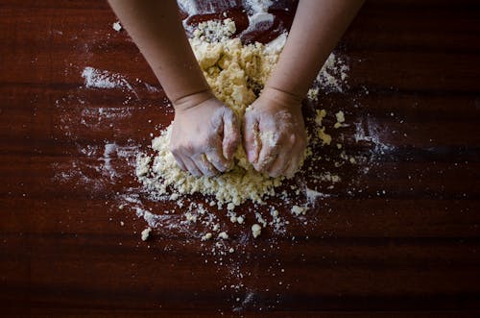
Range to the crumbly dough? Measure in centimeters. No need to be exact. Format: JSON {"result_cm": 91}
what depth is the spot at [265, 121] at
Measure in centimeters. No need to be exact. Format: JSON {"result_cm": 88}
Camera distance of the spot at [9, 60]? Measure in centimeters. No need to be exact. Format: JSON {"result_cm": 97}
The spot at [152, 157] — depth? Measure in centimeters. No need to be exact. Format: JSON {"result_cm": 94}
Roughly how far is the spot at [9, 60] from the crumbly dough @ [238, 94] in the actual scene? Measure in centimeters. No need to be exact. Format: JSON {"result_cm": 34}
Please report the distance between the lens and the spot at [478, 76]. Measure in centimeters. No need to be exact. Format: JSON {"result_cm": 99}
